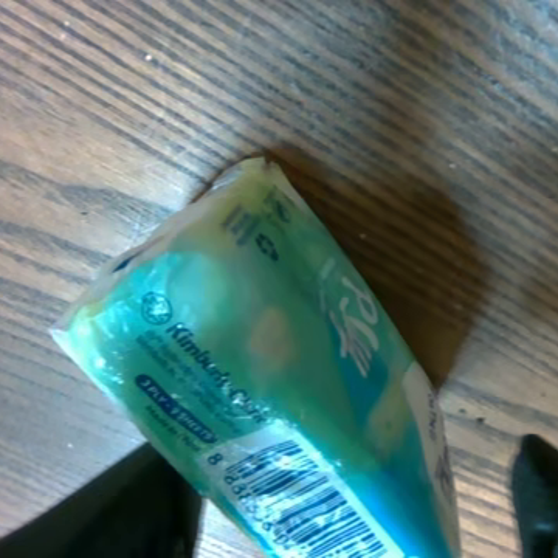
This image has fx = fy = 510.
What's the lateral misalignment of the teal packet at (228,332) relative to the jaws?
14 mm left.
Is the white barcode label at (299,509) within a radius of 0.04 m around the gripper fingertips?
Yep.
